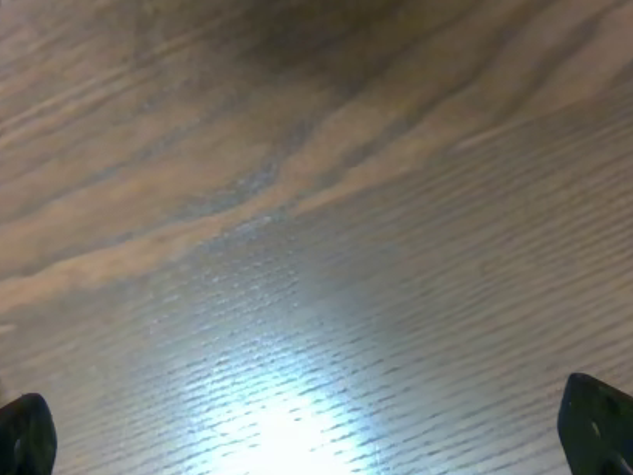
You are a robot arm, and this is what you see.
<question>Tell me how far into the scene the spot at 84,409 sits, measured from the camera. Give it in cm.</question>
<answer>23 cm</answer>
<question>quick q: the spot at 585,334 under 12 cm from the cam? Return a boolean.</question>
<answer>false</answer>
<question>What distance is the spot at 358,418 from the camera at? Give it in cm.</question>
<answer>23 cm</answer>
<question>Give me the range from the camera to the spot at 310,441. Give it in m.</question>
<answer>0.23 m</answer>
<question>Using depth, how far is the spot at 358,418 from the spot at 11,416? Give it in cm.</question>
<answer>17 cm</answer>
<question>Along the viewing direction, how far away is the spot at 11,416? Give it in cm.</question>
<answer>8 cm</answer>
